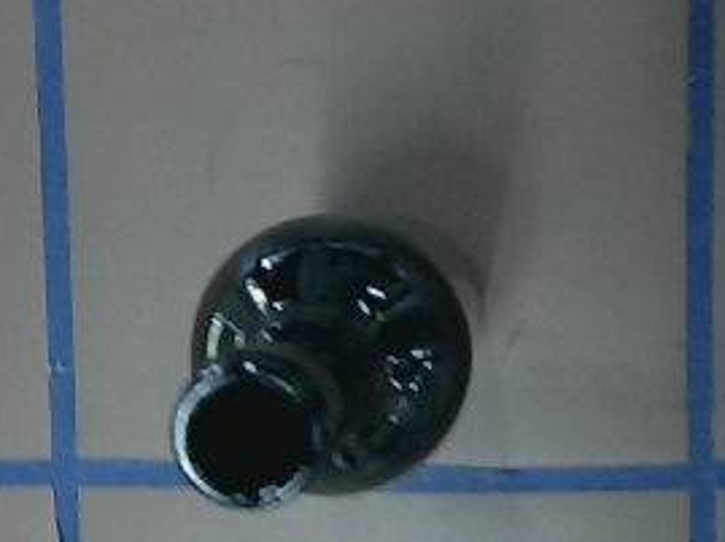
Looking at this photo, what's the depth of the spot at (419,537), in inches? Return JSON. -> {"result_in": 18.5}
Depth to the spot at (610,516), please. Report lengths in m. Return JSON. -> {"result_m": 0.461}
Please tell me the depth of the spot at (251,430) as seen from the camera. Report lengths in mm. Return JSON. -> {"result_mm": 223}
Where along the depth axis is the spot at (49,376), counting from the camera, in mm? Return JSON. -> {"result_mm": 485}
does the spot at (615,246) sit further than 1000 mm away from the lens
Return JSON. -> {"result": false}
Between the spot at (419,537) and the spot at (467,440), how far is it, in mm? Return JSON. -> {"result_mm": 42}
